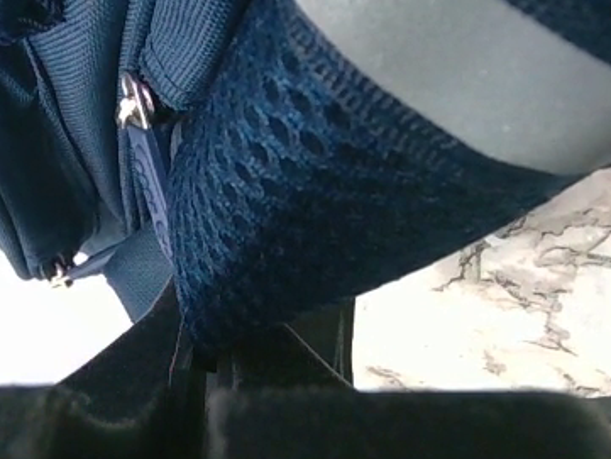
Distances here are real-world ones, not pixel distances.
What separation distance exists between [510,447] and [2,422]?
0.03 m

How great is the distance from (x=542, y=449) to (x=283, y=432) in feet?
0.04

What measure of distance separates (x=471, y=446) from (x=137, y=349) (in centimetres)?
6.8

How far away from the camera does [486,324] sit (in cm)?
26.7

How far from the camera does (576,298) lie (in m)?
0.23

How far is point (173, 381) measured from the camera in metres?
0.08

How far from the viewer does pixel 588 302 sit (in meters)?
0.23

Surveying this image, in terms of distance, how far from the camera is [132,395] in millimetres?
76

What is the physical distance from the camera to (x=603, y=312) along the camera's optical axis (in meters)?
0.23

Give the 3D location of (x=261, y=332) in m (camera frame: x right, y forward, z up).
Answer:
(-0.007, 0.098, -0.015)

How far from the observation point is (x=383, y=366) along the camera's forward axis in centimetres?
33.8

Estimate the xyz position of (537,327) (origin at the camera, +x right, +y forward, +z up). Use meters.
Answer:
(0.084, 0.251, -0.035)

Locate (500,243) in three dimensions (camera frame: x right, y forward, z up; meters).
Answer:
(0.066, 0.235, -0.004)

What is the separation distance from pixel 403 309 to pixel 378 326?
2.5 centimetres

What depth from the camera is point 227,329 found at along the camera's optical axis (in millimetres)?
95

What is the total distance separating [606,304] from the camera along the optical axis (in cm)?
22.3
